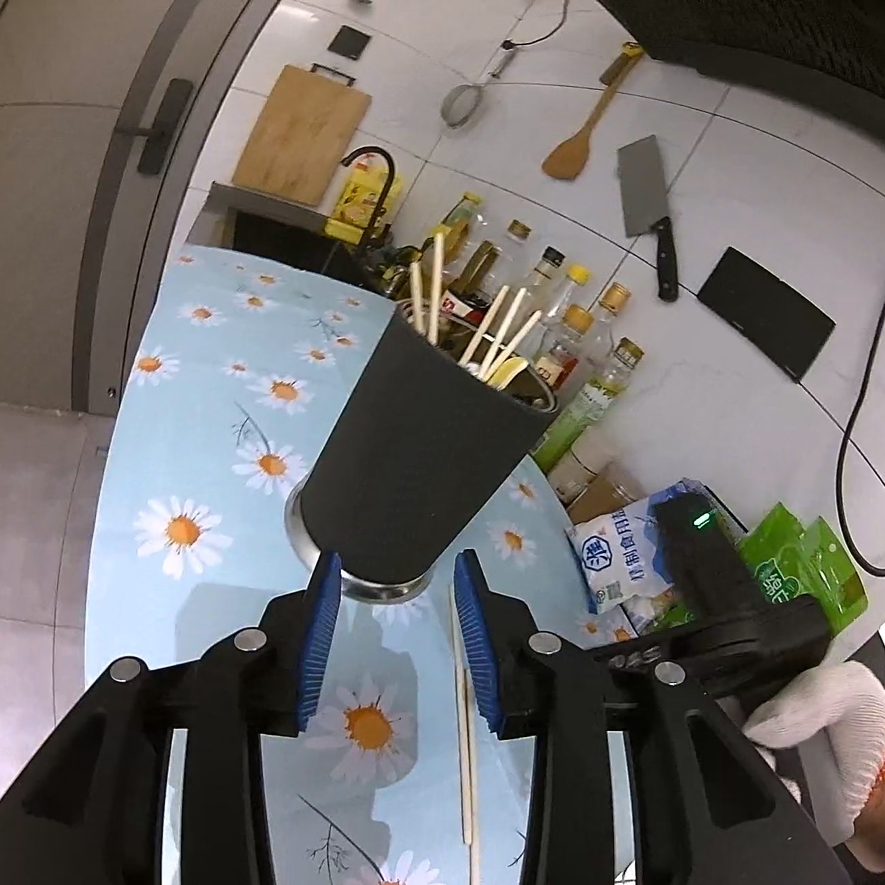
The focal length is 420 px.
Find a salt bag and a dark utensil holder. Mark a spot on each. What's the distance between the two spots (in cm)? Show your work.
Salt bag: at (623, 555), depth ≈ 39.6 cm
Dark utensil holder: at (418, 445), depth ≈ 20.7 cm
Difference in the image plane ≈ 25.2 cm
Depth difference = 39.6 - 20.7 = 18.9 cm
Total distance = sqrt(difference in the image plane^2 + depth difference^2) = sqrt(25.2^2 + 18.9^2) = 31.5 cm
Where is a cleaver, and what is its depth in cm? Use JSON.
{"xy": [647, 206], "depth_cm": 44.6}
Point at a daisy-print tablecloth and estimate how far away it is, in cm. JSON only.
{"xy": [193, 425], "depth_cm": 30.5}
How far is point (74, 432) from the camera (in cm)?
116.7
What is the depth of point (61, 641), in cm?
72.9
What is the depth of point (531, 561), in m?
0.39
